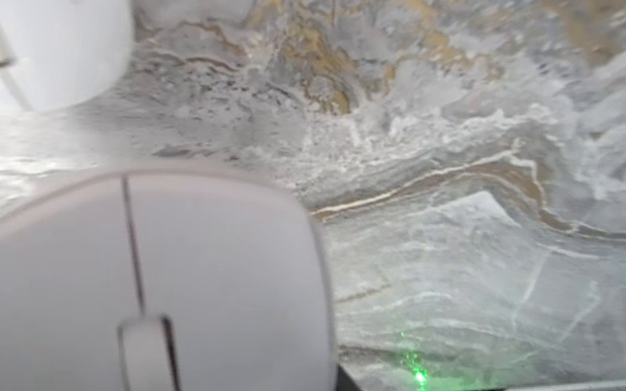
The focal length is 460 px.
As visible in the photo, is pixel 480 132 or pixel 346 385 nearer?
pixel 346 385

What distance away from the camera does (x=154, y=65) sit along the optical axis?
0.353 feet

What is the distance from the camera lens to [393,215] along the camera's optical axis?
0.165 metres

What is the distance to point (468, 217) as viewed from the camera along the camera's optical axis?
0.573 feet

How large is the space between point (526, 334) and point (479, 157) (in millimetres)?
96

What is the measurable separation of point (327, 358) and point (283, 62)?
6.7cm

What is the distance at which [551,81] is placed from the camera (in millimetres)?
150

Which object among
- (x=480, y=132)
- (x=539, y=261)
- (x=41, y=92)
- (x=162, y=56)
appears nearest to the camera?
(x=41, y=92)

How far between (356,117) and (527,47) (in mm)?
46

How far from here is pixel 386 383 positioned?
229 mm

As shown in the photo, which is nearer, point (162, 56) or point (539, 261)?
point (162, 56)

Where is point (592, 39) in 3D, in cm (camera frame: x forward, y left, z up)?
(14.5, -7.0, 4.0)

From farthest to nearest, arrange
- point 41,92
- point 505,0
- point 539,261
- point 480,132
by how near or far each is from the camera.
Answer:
point 539,261 > point 480,132 > point 505,0 > point 41,92

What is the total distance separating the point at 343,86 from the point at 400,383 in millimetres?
146

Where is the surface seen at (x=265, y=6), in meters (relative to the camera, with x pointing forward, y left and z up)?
(0.108, 0.011, 0.042)

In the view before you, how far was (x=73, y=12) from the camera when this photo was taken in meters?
0.071

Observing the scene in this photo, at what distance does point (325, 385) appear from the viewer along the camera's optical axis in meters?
0.082

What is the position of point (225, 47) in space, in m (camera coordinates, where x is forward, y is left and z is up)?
(0.111, 0.022, 0.034)

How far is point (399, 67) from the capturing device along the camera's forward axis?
0.130 metres

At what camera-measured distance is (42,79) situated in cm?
8.1

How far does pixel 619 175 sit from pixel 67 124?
173mm

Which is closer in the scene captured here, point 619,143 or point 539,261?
point 619,143

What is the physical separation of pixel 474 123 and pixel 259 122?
0.063 meters
